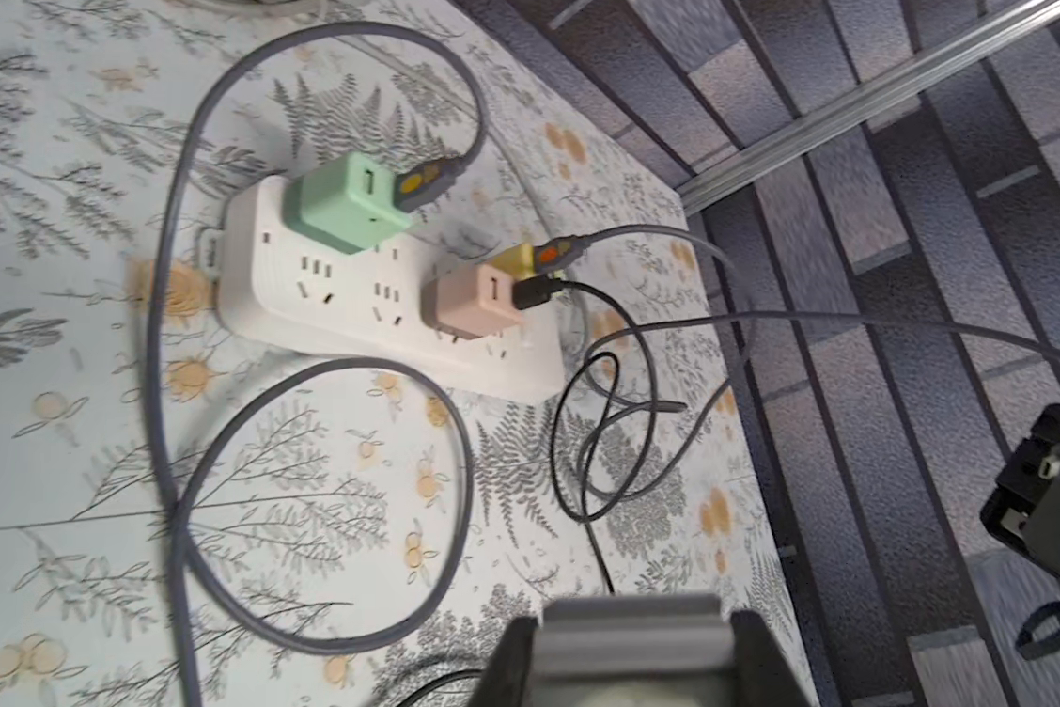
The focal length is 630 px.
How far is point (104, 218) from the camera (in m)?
0.265
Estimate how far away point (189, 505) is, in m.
0.246
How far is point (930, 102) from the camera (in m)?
0.881
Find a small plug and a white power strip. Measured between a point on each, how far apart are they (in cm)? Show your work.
Small plug: pixel (337, 200), depth ~ 29.0 cm
White power strip: pixel (306, 298), depth ~ 30.1 cm
Gap across the image ~ 4.7 cm
Depth gap = 30.1 - 29.0 = 1.1 cm
Total distance = sqrt(gap across the image**2 + depth gap**2) = sqrt(4.7**2 + 1.1**2) = 4.8 cm
